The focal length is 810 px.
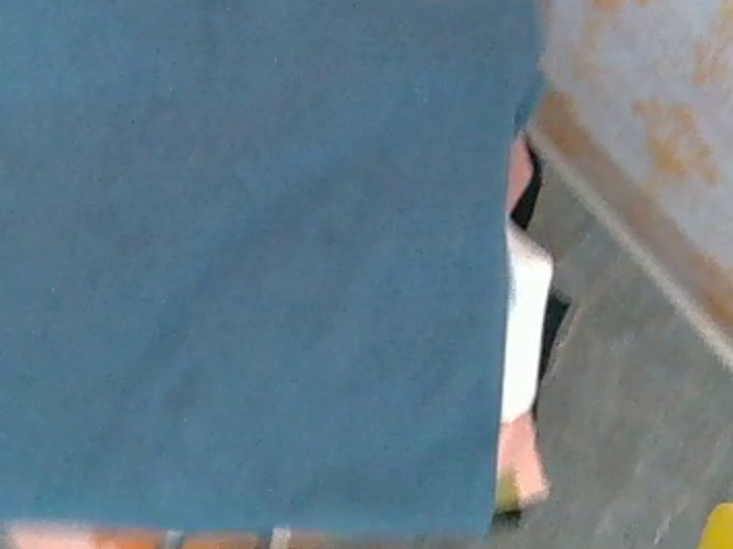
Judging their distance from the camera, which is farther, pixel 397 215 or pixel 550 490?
pixel 550 490

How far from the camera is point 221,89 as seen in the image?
0.997ft

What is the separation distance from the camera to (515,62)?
0.992 ft

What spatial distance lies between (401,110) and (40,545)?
0.750 feet

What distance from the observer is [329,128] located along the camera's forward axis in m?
0.30

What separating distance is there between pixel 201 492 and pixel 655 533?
0.21 m

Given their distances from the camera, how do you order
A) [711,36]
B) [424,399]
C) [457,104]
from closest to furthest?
[424,399], [457,104], [711,36]

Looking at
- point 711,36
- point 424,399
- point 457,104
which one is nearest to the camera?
point 424,399

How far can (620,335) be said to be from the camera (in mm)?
412

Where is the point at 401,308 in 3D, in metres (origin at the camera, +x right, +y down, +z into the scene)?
(0.012, 0.011, 0.279)

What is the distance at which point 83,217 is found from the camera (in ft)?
0.94

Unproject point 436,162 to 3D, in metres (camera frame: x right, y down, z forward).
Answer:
(0.025, -0.041, 0.293)

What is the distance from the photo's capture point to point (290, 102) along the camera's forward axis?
30.1 centimetres

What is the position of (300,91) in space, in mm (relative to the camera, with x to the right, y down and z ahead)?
(-25, -69, 302)

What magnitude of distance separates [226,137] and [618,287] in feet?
0.75

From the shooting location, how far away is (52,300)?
276mm

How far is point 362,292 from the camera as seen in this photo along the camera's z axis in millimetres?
281

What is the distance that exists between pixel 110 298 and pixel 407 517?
0.13 metres

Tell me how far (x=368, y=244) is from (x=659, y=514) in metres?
0.19

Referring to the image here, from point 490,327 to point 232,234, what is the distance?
0.312 ft

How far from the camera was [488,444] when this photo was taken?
278 millimetres

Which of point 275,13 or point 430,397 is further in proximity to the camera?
point 275,13
